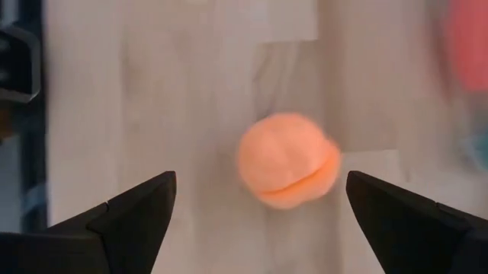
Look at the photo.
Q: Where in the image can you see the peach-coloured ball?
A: (287, 160)
